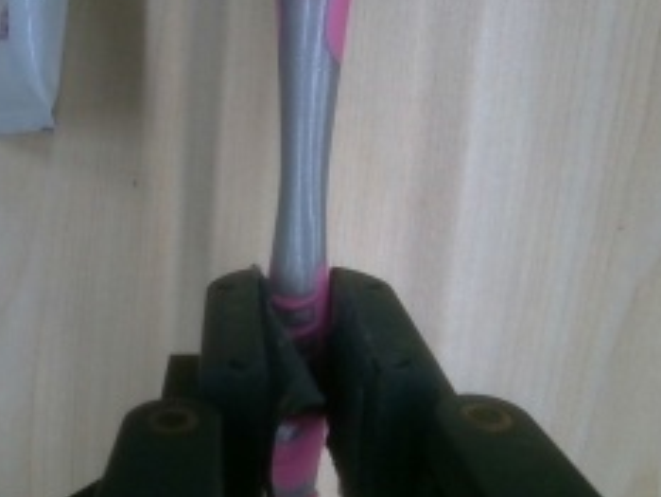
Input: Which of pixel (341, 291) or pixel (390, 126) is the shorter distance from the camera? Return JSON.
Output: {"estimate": "pixel (341, 291)"}
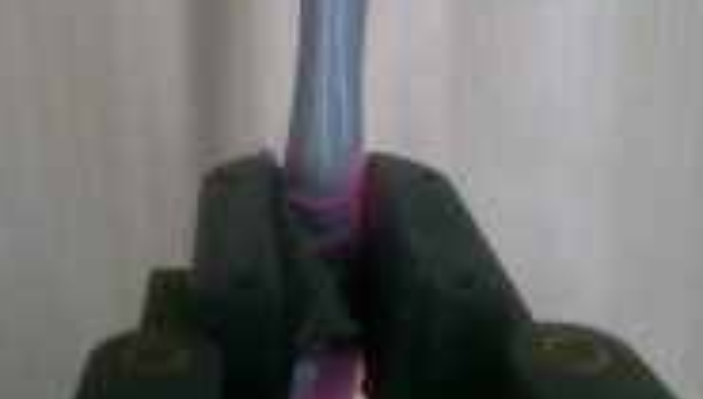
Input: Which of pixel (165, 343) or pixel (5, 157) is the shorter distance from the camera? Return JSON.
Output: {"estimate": "pixel (165, 343)"}
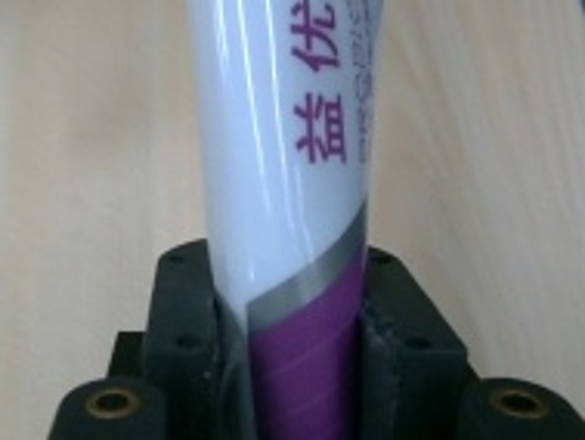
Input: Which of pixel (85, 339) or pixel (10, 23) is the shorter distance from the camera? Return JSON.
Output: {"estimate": "pixel (85, 339)"}
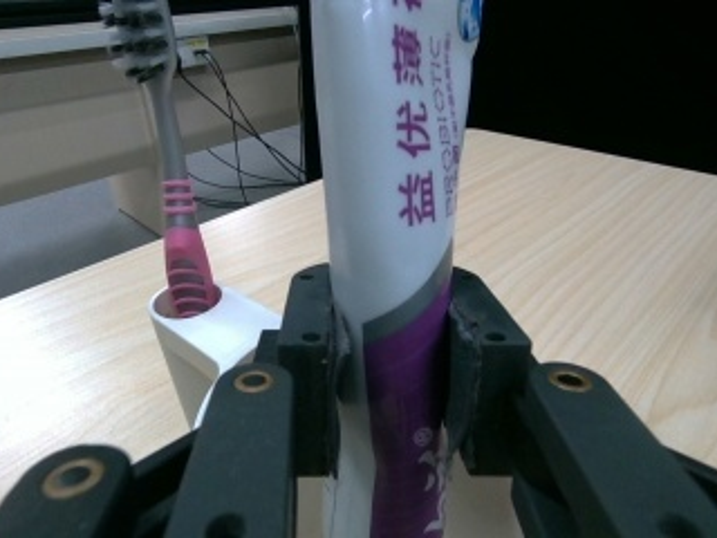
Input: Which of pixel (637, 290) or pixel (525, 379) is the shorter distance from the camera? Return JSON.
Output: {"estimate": "pixel (525, 379)"}
